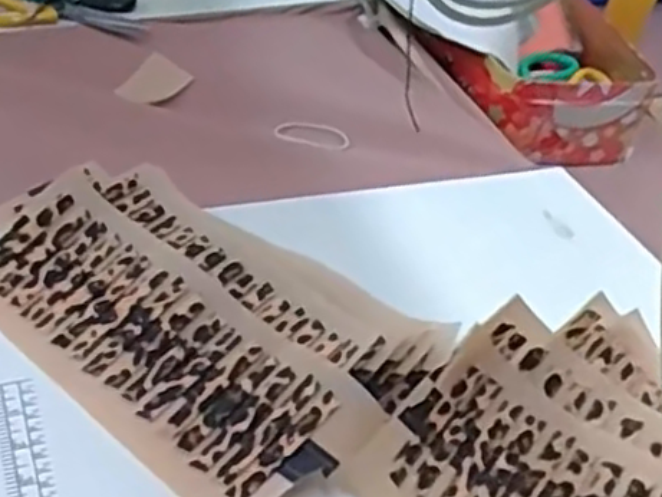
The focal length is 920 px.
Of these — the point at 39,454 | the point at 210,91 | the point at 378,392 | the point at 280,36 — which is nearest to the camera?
the point at 39,454

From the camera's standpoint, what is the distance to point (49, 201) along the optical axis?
603 mm

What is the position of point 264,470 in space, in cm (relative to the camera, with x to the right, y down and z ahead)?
(-3.6, 12.2, 50.7)

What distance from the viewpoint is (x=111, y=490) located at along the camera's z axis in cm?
49.2

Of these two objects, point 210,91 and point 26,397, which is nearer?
point 26,397

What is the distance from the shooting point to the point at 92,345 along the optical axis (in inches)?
21.94

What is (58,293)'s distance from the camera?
0.58m

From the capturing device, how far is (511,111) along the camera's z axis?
945 millimetres

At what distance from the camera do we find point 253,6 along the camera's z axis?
97.9 cm

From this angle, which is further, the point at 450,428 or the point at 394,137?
the point at 394,137

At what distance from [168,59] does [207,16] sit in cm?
9.8

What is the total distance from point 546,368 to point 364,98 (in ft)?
1.29

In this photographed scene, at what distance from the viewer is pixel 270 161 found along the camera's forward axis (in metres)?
0.81

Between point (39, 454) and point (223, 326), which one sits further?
point (223, 326)

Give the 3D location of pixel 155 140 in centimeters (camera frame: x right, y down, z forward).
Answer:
(-15.9, -9.9, 83.1)

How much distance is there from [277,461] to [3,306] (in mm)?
207

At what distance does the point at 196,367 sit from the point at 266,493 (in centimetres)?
9.3

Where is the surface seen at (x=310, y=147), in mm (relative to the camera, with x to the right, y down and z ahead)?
(-18, -90, 825)

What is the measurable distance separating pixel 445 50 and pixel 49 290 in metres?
0.59

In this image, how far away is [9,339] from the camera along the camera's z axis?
0.56 m

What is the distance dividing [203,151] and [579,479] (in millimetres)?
433

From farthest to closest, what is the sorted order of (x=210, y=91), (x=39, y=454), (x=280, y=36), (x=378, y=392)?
1. (x=280, y=36)
2. (x=210, y=91)
3. (x=378, y=392)
4. (x=39, y=454)

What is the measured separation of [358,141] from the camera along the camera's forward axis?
84.5 centimetres
